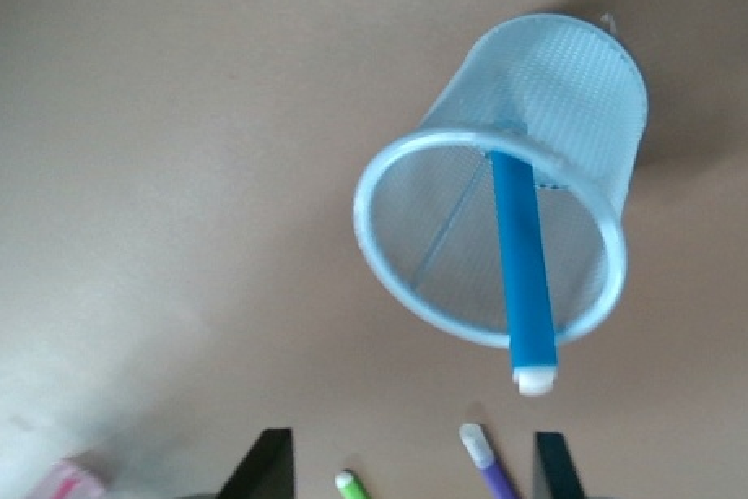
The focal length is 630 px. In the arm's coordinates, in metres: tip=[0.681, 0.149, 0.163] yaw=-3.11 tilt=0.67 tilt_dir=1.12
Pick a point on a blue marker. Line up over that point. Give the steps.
Blue marker: pixel (522, 270)
Spot straight below the gripper: (501, 273)
Error right in the image ≈ 0.007 m
Error up in the image ≈ 0.003 m
Image right, in the arm's axes = (cos(yaw), sin(yaw)) = (cos(-3.11), sin(-3.11)) = (-1.000, -0.032)
Image up, in the arm's axes = (-sin(yaw), cos(yaw)) = (0.032, -1.000)
Move = error right × image right + error up × image up = 0.007 × (-1.000, -0.032) + 0.003 × (0.032, -1.000) = (-0.007, -0.003) m
Goal = tip + move = (0.681, 0.149) + (-0.007, -0.003) = (0.674, 0.146) m
Length of the move = √((-0.007)² + (-0.003)²) = 0.008 m
Already lined up (within 0.02 m)? 0.008 < 0.02, so yes
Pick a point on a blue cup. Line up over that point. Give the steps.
Blue cup: pixel (425, 190)
Spot straight below the gripper: (501, 273)
Error right in the image ≈ -0.039 m
Error up in the image ≈ 0.006 m
Image right, in the arm's axes = (cos(yaw), sin(yaw)) = (cos(-3.11), sin(-3.11)) = (-1.000, -0.032)
Image up, in the arm's axes = (-sin(yaw), cos(yaw)) = (0.032, -1.000)
Move = error right × image right + error up × image up = -0.039 × (-1.000, -0.032) + 0.006 × (0.032, -1.000) = (0.039, -0.005) m
Goal = tip + move = (0.681, 0.149) + (0.039, -0.005) = (0.720, 0.144) m
Length of the move = √(0.039² + (-0.005)²) = 0.039 m
Already lined up (within 0.02 m)? 0.039 ≥ 0.02, so no
